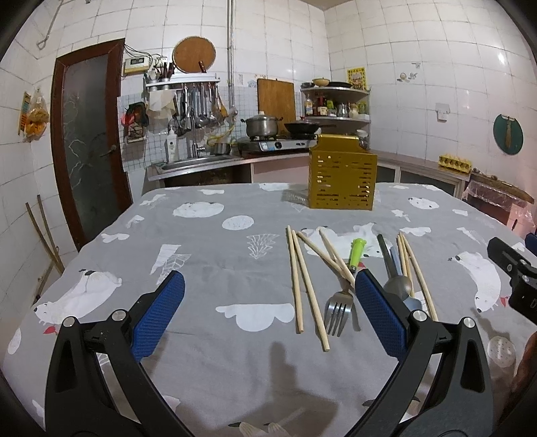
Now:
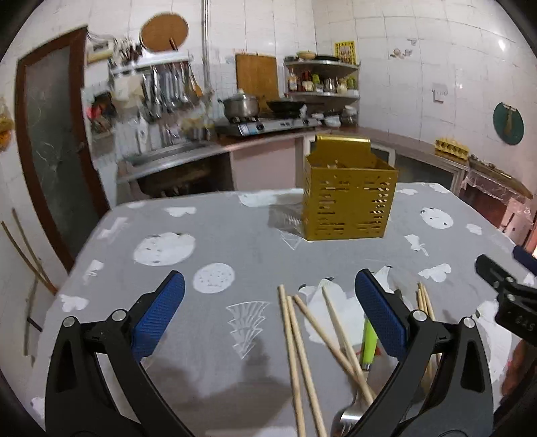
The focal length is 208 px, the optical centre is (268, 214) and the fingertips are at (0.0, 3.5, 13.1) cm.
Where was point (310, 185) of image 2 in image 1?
[311, 166]
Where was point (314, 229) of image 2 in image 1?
[315, 200]
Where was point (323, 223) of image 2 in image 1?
[321, 194]
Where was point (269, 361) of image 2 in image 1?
[276, 262]
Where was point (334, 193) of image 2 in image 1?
[329, 170]
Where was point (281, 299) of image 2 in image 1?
[287, 233]
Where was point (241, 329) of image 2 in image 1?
[257, 246]
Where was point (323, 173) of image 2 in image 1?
[320, 154]
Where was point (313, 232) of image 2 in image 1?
[315, 202]
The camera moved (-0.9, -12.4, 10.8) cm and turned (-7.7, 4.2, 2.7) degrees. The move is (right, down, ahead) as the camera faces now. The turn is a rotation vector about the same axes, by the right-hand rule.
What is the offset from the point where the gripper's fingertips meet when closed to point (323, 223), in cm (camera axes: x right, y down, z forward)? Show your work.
In image 1: (321, 194)
Lens distortion: small
Corrected for the turn = (321, 194) rotated by (7.7, -4.2, -2.7) degrees = (304, 164)
Shift in y = 164 - 223 = -59 px
Pixels from centre = 164 - 214 = -50 px
Depth = (focal length · move down - pixels from centre · move ahead) / shift = (208 · (-12.4) - (-50) · 10.8) / (-59) = (-2579.2 - (-540)) / (-59) = -2039.2 / (-59) = 34.6 cm
Right of the camera ≈ 9.3 cm
Down from the camera ≈ 1.4 cm
From the fingertips = (right, down, depth) - fingertips = (9.3, 1.4, 34.6) - (0.0, 3.5, 13.1) = (9.3, -2.1, 21.5) cm
Between the fingers? no
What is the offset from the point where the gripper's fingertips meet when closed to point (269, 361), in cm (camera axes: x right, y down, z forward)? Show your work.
In image 1: (276, 262)
Lens distortion: too large to triangulate
Estimated depth ≈ 17.6 cm
Right of the camera ≈ 0.1 cm
Down from the camera ≈ 15.2 cm
From the fingertips = (right, down, depth) - fingertips = (0.1, 15.2, 17.6) - (0.0, 3.5, 13.1) = (0.1, 11.7, 4.5) cm
Between the fingers? no
